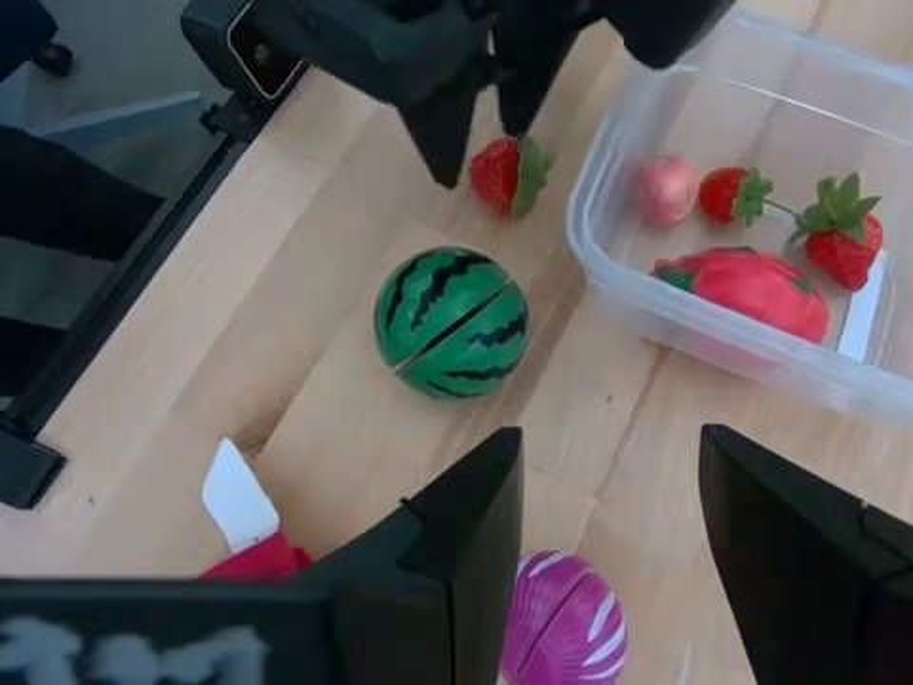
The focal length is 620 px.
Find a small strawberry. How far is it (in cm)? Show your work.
Location: (512, 164)
Endpoints: (484, 201), (538, 147)
Apparent size = sqrt((538 - 484)^2 + (201 - 147)^2) = 76 px
True size ≈ 3.5 cm
Distance from the camera = focal length * true size / apparent size = 620 * 3.5 / 76 = 28.6 cm
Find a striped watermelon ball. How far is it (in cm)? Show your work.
Location: (453, 303)
Endpoints: (393, 271), (508, 374)
Apparent size = sqrt((508 - 393)^2 + (374 - 271)^2) = 154 px
True size ≈ 5.9 cm
Distance from the camera = focal length * true size / apparent size = 620 * 5.9 / 154 = 23.8 cm
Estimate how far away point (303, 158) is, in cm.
30.7
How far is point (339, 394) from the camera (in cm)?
27.6
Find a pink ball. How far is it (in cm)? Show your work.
Location: (668, 174)
Endpoints: (670, 156), (670, 225)
Apparent size = 225 - 156 = 69 px
True size ≈ 3.1 cm
Distance from the camera = focal length * true size / apparent size = 620 * 3.1 / 69 = 27.9 cm
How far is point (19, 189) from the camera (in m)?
0.706
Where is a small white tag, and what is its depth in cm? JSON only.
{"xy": [236, 503], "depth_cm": 24.8}
